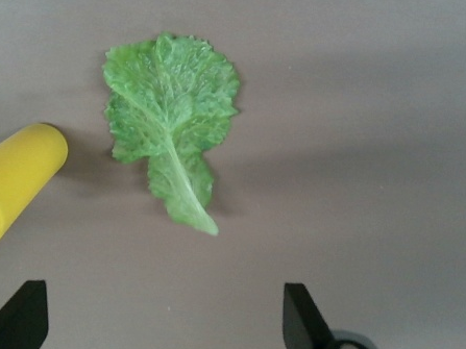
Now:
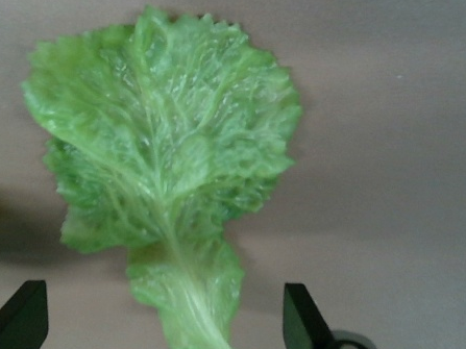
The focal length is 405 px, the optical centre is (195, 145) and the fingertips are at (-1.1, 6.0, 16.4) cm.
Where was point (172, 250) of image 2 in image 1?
[174, 157]
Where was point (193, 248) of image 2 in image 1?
[184, 161]
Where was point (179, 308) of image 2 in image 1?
[177, 192]
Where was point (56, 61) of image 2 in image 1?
[118, 56]
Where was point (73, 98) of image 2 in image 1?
[126, 74]
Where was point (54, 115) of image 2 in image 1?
[117, 81]
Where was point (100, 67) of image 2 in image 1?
[138, 61]
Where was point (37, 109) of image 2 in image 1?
[108, 78]
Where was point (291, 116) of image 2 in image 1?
[233, 85]
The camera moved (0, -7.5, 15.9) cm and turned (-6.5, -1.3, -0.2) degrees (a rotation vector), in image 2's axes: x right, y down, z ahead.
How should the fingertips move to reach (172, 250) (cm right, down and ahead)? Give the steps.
Same point in image 1: (174, 157)
Lens distortion: small
With the camera's turn undone = (174, 157) rotated by (6.5, 1.3, 0.2) degrees = (183, 111)
Parallax in y = 111 − 250 = -139 px
Pixels from centre = 111 − 145 = -34 px
Depth = (focal length × move down − pixels from centre × move ahead) ÷ parallax = (405 × (-7.5) − (-34) × 15.9) ÷ (-139) = (-3037.5 − (-540.6)) ÷ (-139) = -2496.9 ÷ (-139) = 18.0 cm
Right of the camera = (x − centre x) × depth ÷ focal length = (172 − 195) × 18.0 ÷ 405 = -1.0 cm
Down from the camera = (y − centre y) × depth ÷ focal length = (250 − 145) × 18.0 ÷ 405 = 4.7 cm
Offset = (right, down, depth) − fingertips = (-1.0, 4.7, 18.0) − (-1.1, 6.0, 16.4) = (0.1, -1.3, 1.6) cm
Is that point where the fingertips would close? no
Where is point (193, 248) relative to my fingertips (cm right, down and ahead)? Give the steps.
Same point in image 1: (184, 161)
Lens distortion: small
With the camera's turn undone = (184, 161) rotated by (6.5, 1.3, 0.2) degrees = (193, 115)
Parallax in y = 115 − 248 = -133 px
Pixels from centre = 115 − 145 = -30 px
Depth = (focal length × move down − pixels from centre × move ahead) ÷ parallax = (405 × (-7.5) − (-30) × 15.9) ÷ (-133) = (-3037.5 − (-477)) ÷ (-133) = -2560.5 ÷ (-133) = 19.3 cm
Right of the camera = (x − centre x) × depth ÷ focal length = (193 − 195) × 19.3 ÷ 405 = -0.1 cm
Down from the camera = (y − centre y) × depth ÷ focal length = (248 − 145) × 19.3 ÷ 405 = 4.9 cm
Offset = (right, down, depth) − fingertips = (-0.1, 4.9, 19.3) − (-1.1, 6.0, 16.4) = (1.0, -1.1, 2.9) cm
Is that point where the fingertips would close? no
